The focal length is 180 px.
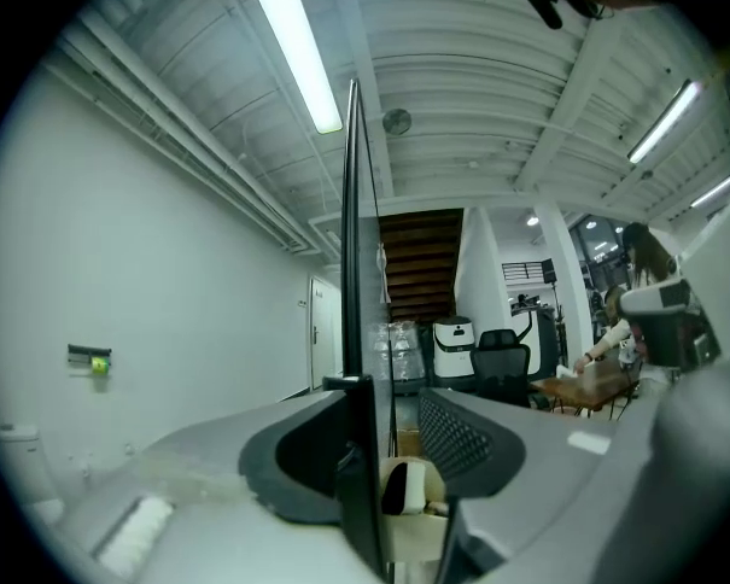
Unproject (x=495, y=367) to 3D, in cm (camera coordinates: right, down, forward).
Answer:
(106.7, 62.2, 123.0)

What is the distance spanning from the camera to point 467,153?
1.425 metres

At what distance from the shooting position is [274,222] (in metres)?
1.929

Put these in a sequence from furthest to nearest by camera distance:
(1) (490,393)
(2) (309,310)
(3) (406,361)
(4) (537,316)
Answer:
(2) (309,310) > (3) (406,361) > (4) (537,316) > (1) (490,393)

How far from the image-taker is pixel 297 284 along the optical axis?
2859 millimetres

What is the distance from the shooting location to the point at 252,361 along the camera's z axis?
1.741 meters

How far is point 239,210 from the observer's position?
5.758ft

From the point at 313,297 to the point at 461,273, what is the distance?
2578 mm

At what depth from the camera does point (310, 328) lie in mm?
2961

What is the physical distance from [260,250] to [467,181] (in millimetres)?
2616

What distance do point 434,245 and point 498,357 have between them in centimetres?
182.7

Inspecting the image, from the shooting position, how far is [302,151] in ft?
4.768

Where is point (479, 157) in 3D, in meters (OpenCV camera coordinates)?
(1.168, -1.411, 1.442)

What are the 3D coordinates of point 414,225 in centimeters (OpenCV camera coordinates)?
(67.7, -93.1, 238.6)

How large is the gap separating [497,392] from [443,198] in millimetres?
1977

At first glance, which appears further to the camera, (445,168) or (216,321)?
(445,168)

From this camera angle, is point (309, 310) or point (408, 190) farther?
point (309, 310)

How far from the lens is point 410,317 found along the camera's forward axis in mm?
3432

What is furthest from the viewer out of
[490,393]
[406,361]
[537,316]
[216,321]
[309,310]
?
[309,310]

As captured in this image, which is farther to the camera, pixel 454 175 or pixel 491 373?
pixel 454 175

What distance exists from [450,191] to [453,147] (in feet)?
1.540

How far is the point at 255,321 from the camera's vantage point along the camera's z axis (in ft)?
6.202

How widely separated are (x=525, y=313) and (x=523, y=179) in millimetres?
1606
